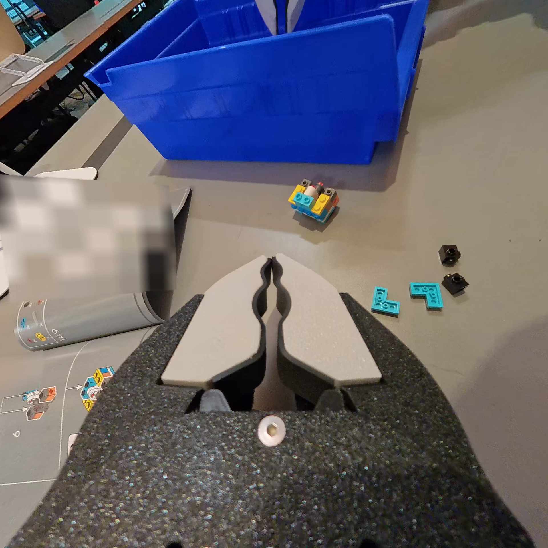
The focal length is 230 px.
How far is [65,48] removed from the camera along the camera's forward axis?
140.9cm

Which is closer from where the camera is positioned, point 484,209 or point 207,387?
point 207,387

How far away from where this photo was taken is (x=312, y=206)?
0.183 m

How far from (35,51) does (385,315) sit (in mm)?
2752

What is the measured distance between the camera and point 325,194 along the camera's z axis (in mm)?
182

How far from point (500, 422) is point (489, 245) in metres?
0.106

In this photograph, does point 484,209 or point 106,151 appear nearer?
point 484,209

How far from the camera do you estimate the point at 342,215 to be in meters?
0.196

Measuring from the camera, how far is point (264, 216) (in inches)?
8.61

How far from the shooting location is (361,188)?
20.5 centimetres

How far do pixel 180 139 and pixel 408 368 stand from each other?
0.310 metres

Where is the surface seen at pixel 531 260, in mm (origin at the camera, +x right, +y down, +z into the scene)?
(160, -8, 143)

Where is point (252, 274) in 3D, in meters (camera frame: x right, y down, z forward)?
(-0.010, 0.000, 0.107)

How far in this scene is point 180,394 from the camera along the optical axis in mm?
60

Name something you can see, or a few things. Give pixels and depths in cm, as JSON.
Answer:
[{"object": "open instruction booklet", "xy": [89, 323], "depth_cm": 17.8}, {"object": "blue bin", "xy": [267, 98], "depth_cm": 19.3}, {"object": "grey table", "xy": [474, 148], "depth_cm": 19.5}, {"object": "small partly built lego model", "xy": [312, 200], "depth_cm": 17.8}]

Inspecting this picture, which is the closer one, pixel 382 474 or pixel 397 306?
pixel 382 474

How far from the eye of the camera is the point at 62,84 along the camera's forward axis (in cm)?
140.4

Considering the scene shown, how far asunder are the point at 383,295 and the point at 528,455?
94mm
